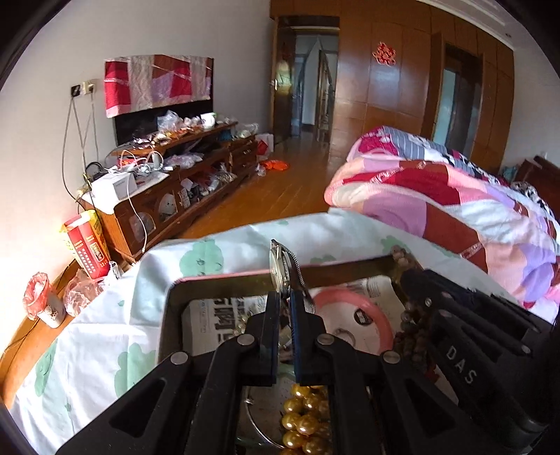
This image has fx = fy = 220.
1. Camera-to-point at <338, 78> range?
2.110 meters
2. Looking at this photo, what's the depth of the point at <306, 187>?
1.817 meters
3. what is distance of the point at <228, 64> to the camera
1.498 meters
